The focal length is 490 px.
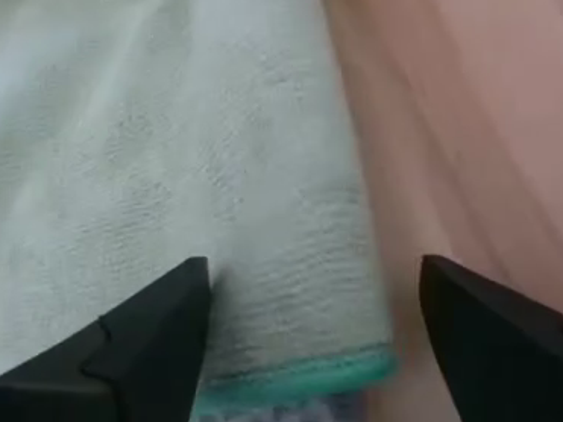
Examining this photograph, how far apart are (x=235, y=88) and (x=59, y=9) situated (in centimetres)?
9.5

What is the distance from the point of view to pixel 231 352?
10.5 centimetres

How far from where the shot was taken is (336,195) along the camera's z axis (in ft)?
0.340

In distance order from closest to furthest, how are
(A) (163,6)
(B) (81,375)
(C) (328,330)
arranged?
(B) (81,375), (C) (328,330), (A) (163,6)

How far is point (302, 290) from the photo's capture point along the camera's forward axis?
0.101 meters

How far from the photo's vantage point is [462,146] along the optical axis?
118mm

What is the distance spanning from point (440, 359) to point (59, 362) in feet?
0.231

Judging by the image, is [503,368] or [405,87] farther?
[405,87]

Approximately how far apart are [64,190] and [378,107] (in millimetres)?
99

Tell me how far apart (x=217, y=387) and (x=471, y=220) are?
68mm

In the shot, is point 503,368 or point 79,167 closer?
point 503,368

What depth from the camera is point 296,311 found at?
0.101 m

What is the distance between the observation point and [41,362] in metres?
0.062

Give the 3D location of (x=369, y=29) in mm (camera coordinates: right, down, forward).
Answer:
(25, -51, 137)

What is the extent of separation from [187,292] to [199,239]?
1.37 inches

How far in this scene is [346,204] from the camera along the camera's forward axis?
0.339 feet

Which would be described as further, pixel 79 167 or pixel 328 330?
pixel 79 167

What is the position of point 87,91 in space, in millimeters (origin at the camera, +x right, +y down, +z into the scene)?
(-64, -39, 159)

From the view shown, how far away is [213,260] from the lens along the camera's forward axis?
0.115 metres

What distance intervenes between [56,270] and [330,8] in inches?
4.44

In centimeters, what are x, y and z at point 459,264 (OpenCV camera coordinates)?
(3.6, 1.1, 10.1)

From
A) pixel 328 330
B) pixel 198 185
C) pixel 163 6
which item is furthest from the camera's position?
pixel 163 6

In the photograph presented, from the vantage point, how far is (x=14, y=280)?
15.2 cm
